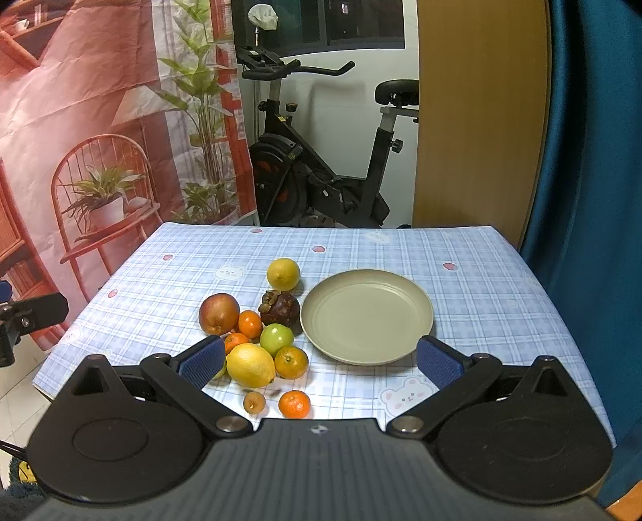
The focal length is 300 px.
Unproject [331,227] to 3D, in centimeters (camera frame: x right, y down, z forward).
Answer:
(7.6, -20.6, 165.9)

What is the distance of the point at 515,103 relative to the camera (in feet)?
1.57

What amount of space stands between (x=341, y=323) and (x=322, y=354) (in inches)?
2.44

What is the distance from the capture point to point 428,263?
56.4 centimetres

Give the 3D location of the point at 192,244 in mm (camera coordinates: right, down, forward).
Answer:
(-307, -47, 689)

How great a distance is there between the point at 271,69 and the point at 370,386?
3.885ft

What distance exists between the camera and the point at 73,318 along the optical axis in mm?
844

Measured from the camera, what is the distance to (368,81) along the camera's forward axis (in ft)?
3.97

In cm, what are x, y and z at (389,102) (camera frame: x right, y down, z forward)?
(25.0, -56.0, 90.8)

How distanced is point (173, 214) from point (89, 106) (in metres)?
0.59

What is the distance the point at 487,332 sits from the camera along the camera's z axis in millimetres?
406

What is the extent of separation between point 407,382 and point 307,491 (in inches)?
14.22

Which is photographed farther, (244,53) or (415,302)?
(244,53)

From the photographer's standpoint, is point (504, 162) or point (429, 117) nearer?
point (504, 162)

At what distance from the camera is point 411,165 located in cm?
133.5

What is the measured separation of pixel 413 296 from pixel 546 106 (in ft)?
1.71

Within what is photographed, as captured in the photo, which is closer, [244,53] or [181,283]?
[181,283]

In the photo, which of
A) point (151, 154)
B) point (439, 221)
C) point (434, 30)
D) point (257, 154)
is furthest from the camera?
point (257, 154)

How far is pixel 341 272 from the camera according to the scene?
1.678 feet

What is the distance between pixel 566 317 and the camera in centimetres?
42.0

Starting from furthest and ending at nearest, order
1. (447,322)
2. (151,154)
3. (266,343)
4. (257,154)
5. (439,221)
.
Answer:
(257,154), (151,154), (439,221), (447,322), (266,343)

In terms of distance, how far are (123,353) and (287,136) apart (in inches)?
46.80

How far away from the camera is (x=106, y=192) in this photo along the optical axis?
856 mm
